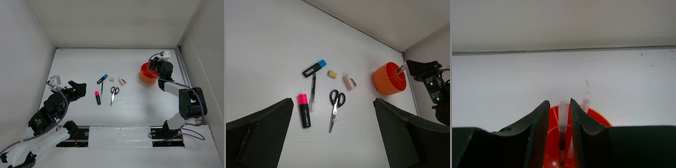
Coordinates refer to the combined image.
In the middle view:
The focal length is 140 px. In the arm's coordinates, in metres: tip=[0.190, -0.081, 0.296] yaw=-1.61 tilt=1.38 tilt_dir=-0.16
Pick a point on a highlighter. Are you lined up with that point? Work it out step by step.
Highlighter: pixel (304, 111)
Spot straight below the gripper: (280, 132)
Error right in the picture ≈ 0.055 m
Error up in the picture ≈ 0.064 m
Picture right, in the arm's axes = (cos(yaw), sin(yaw)) = (cos(-1.61), sin(-1.61)) = (-0.039, -0.999)
Picture up, in the arm's axes = (-sin(yaw), cos(yaw)) = (0.999, -0.039)
Move = error right · picture right + error up · picture up = 0.055 · (-0.039, -0.999) + 0.064 · (0.999, -0.039) = (0.062, -0.057) m
New position = tip + move = (0.190, -0.081) + (0.062, -0.057) = (0.252, -0.138) m
Length of the move = √(0.062² + (-0.057)²) = 0.084 m
Lined up (within 0.02 m)? 0.084 ≥ 0.02, so no
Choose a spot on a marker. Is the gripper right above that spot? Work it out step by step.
Marker: pixel (314, 68)
Spot straight below the gripper: (280, 132)
Error right in the picture ≈ 0.074 m
Error up in the picture ≈ 0.223 m
Picture right, in the arm's axes = (cos(yaw), sin(yaw)) = (cos(-1.61), sin(-1.61)) = (-0.039, -0.999)
Picture up, in the arm's axes = (-sin(yaw), cos(yaw)) = (0.999, -0.039)
Move = error right · picture right + error up · picture up = 0.074 · (-0.039, -0.999) + 0.223 · (0.999, -0.039) = (0.220, -0.083) m
New position = tip + move = (0.190, -0.081) + (0.220, -0.083) = (0.410, -0.164) m
Length of the move = √(0.220² + (-0.083)²) = 0.235 m
Lined up (within 0.02 m)? 0.235 ≥ 0.02, so no
